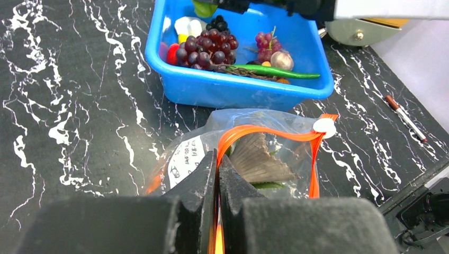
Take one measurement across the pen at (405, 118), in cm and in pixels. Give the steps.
Real size ≈ 14.2 cm
Edge pixels: (386, 96), (425, 141)
Size in pixels = √((425 − 386)² + (141 − 96)²) = 60 px
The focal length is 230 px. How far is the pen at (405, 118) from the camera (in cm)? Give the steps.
Distance from the camera = focal length × real size ÷ size in pixels = 230 × 14.2 ÷ 60 = 54.4 cm
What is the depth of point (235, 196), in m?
0.079
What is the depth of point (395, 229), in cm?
43.8
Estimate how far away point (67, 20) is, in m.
0.461
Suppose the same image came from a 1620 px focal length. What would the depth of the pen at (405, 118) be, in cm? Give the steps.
Distance from the camera = focal length × real size ÷ size in pixels = 1620 × 14.2 ÷ 60 = 383.4 cm
